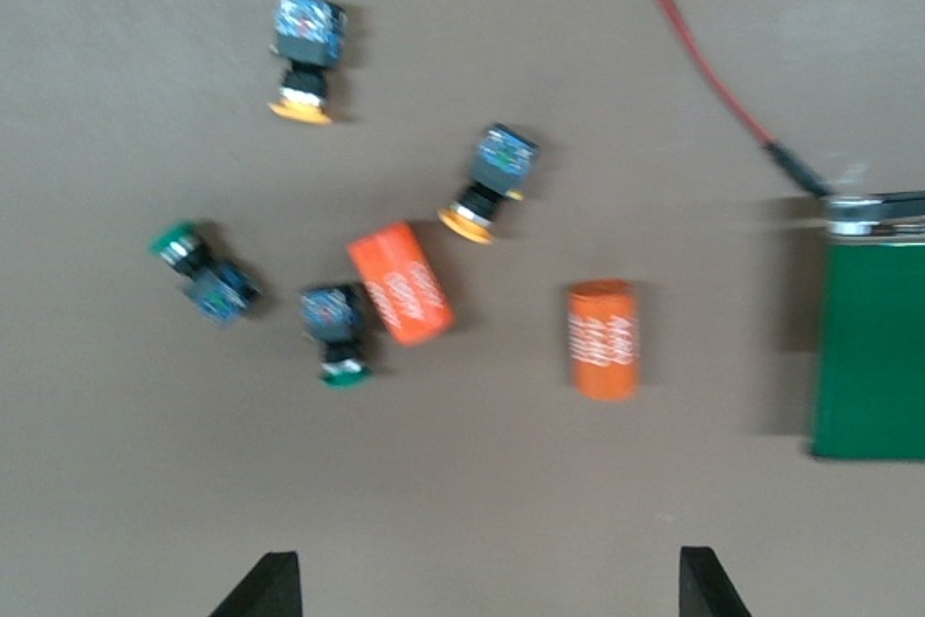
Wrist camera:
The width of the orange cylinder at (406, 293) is 48 mm.
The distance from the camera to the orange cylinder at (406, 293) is 457 mm.
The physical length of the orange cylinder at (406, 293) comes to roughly 83 mm.
